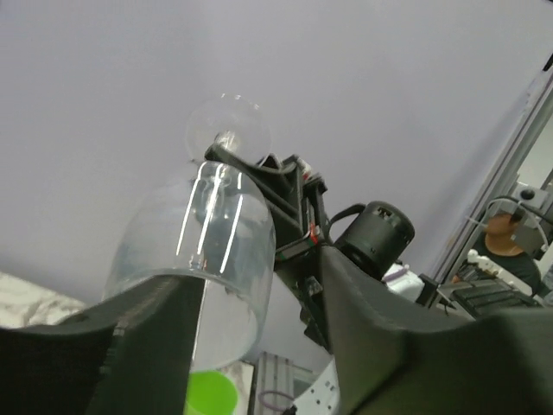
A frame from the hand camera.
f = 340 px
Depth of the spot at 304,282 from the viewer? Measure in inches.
10.7 inches

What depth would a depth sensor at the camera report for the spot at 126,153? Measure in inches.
27.8 inches

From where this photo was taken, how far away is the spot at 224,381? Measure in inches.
20.2 inches

